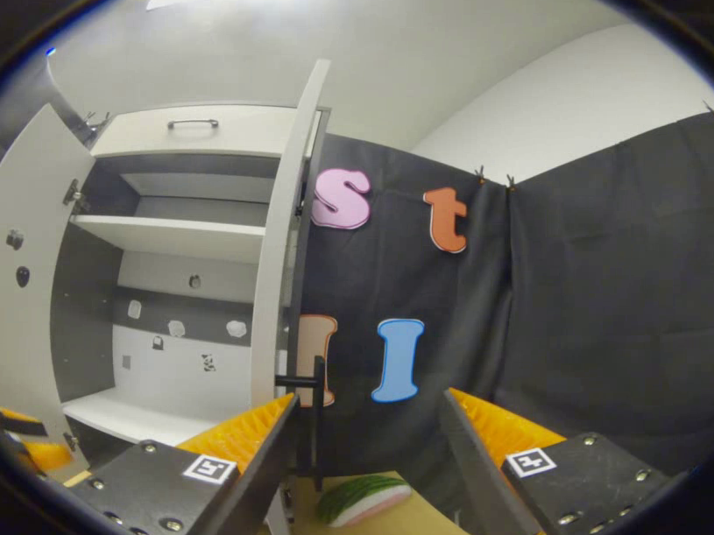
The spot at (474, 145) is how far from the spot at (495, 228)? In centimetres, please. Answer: 63.1 cm
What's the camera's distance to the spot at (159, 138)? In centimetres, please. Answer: 39.9 cm
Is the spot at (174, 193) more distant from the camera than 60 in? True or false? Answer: false
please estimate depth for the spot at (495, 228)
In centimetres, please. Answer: 95.2 cm
